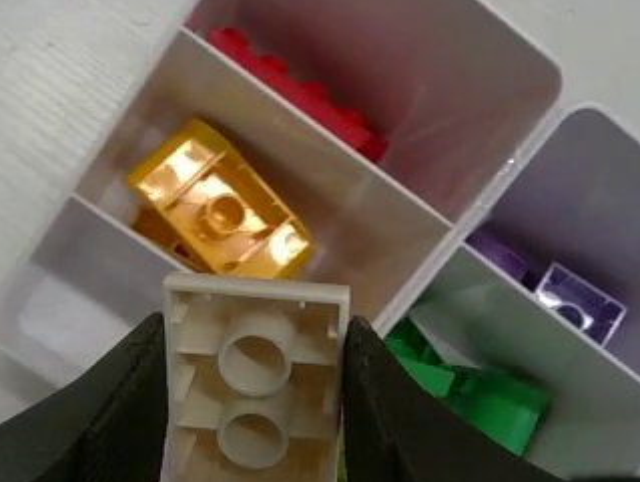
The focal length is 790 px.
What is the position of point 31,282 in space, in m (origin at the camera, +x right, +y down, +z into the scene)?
(-0.109, 0.015, 0.291)

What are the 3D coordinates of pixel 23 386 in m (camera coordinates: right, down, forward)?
(-0.112, 0.055, 0.292)

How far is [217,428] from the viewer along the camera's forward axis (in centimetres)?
14.1

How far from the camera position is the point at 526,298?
23.1 centimetres

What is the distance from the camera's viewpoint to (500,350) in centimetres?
29.9

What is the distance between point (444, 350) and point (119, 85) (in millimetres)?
173

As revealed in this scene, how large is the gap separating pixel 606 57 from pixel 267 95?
0.230m

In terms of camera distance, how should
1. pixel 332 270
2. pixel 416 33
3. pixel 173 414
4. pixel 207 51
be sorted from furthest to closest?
pixel 332 270, pixel 416 33, pixel 207 51, pixel 173 414

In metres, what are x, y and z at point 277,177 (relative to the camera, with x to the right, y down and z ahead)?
(-0.014, -0.021, 0.267)

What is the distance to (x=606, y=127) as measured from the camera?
22.0 cm

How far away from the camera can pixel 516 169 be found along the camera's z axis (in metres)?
0.218

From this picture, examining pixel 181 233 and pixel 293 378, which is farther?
pixel 181 233

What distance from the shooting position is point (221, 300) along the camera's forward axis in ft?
0.467

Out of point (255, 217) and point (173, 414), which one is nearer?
point (173, 414)

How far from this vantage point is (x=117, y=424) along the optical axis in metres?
0.097

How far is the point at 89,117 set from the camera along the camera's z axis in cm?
30.7

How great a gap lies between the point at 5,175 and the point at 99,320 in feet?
0.217

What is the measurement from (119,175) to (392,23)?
0.116 m

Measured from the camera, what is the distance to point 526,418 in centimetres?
29.6

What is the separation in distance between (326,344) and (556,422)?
183 millimetres

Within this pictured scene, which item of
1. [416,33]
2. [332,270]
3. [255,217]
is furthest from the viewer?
[332,270]

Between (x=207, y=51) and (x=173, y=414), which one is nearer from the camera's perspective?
(x=173, y=414)

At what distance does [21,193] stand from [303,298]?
198mm
